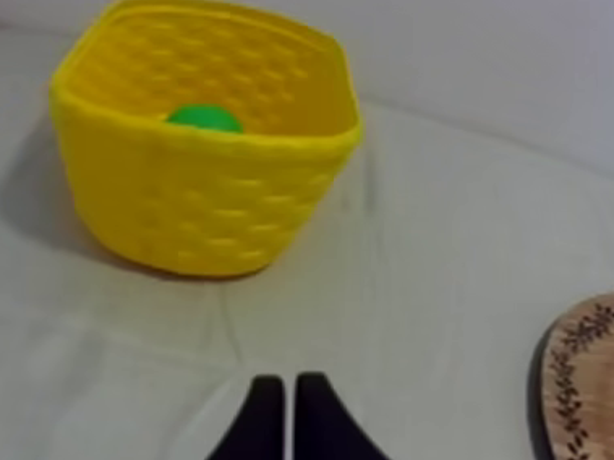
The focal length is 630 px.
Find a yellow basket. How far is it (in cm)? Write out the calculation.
Pixel: (196, 196)
Endpoints: (52, 106), (340, 168)
Apparent size = sqrt((340 - 52)**2 + (168 - 106)**2) = 295 px
True size ~ 17.5 cm
Distance from the camera = focal length * true size / apparent size = 630 * 17.5 / 295 = 37.4 cm
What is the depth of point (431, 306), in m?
0.45
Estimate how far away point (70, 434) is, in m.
0.31
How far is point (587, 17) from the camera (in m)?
0.59
